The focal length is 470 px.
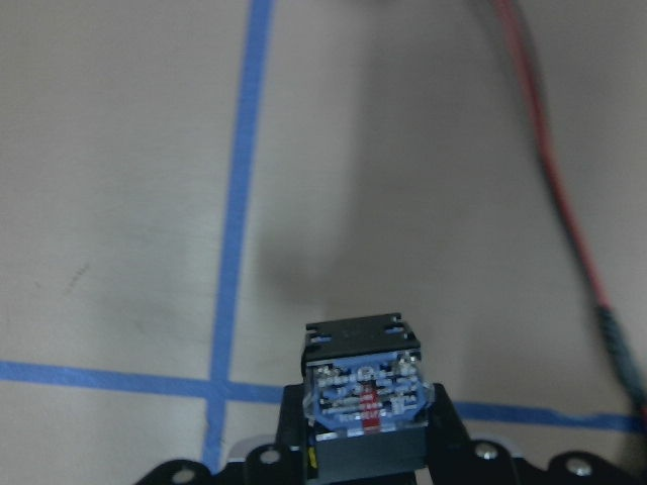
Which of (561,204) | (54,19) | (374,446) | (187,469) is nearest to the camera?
(187,469)

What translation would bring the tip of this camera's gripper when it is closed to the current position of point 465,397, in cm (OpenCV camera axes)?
(5.9, 2.2, 8.2)

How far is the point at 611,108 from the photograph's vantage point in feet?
0.729

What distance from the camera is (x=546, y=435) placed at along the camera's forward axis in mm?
249

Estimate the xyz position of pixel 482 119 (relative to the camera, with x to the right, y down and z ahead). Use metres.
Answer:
(0.073, -0.058, 0.219)

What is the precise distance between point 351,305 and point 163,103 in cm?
12.7

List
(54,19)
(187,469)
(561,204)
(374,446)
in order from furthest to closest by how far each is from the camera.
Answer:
(561,204) → (54,19) → (374,446) → (187,469)

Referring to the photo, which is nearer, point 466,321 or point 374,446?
point 374,446

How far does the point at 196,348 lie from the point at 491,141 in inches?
6.77

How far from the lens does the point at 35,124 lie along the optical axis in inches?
8.15

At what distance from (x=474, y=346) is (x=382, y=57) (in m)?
0.147

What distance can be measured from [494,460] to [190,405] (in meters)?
0.167

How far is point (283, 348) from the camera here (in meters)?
0.229

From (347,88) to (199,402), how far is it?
0.546ft

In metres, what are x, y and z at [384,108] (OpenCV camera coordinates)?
(0.027, -0.062, 0.215)

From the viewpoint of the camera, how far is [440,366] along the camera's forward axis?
0.781 ft

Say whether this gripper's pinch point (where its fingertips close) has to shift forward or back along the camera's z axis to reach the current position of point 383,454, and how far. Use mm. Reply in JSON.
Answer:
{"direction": "back", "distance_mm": 47}

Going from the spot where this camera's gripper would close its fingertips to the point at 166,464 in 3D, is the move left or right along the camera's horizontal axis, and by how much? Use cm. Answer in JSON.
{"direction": "left", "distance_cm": 4.9}

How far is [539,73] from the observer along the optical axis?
217 mm

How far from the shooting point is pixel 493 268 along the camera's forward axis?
0.759ft

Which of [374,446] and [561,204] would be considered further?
[561,204]

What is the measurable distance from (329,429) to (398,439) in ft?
0.062

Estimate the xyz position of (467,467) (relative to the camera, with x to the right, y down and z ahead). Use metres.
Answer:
(0.033, 0.051, 0.108)

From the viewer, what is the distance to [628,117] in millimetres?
223

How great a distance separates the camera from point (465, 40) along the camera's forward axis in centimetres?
21.3

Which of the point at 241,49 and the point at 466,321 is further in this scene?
the point at 466,321

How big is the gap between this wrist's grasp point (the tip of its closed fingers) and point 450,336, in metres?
0.091
